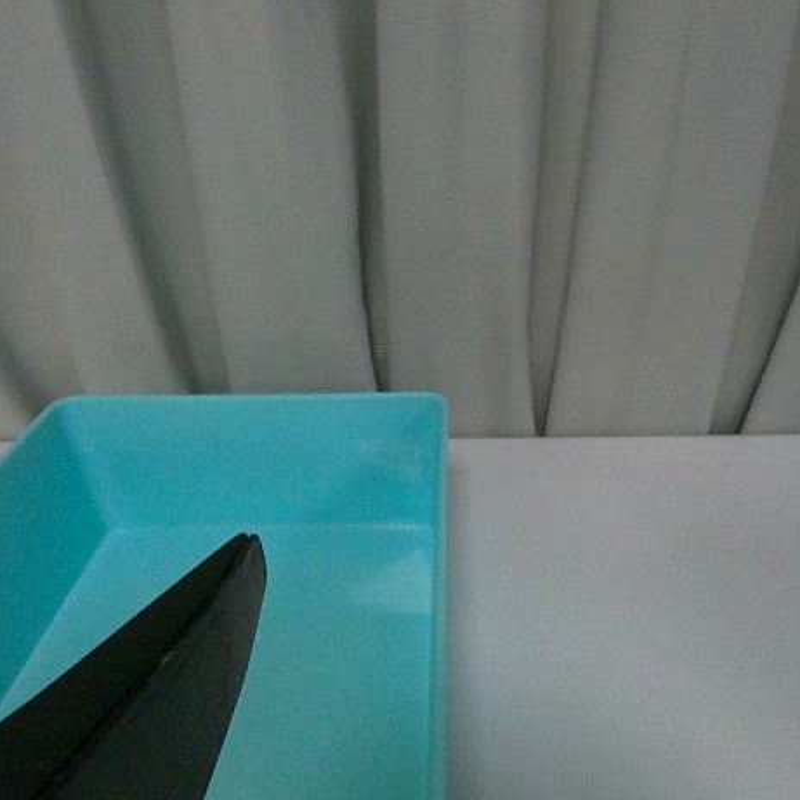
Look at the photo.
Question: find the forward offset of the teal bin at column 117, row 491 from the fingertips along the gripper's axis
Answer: Around 283 mm forward.

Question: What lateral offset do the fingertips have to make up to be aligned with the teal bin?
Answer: From here, 240 mm to the left.

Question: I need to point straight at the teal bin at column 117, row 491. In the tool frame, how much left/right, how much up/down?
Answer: It's 240 mm to the left and 213 mm down in the gripper's frame.

